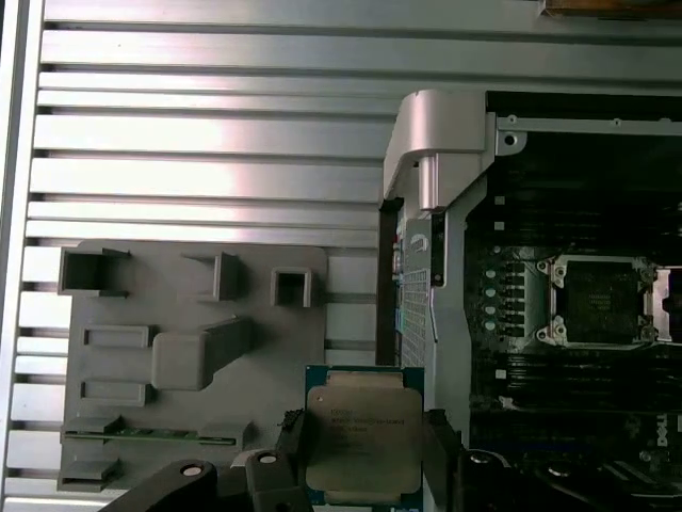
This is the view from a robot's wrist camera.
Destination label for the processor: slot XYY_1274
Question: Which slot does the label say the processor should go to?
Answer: The processor should go to slot XYY_1274.

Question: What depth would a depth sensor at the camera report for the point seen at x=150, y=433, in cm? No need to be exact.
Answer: 34 centimeters

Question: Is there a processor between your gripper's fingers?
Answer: Yes, your gripper is holding a processor.

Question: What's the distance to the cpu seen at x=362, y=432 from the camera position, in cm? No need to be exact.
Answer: 15 centimeters

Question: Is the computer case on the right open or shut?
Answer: Open, with the inside showing

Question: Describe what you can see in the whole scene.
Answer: A gripper holds a processor at the bottom of the view, above a ridged metal surface. On the left is a grey holder with raised slots and a thin green board in it, and on the right is an open computer case with a dark motherboard inside.

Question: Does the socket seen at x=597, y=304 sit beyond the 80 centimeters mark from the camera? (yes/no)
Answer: No

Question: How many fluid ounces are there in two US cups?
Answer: 16 fluid ounces

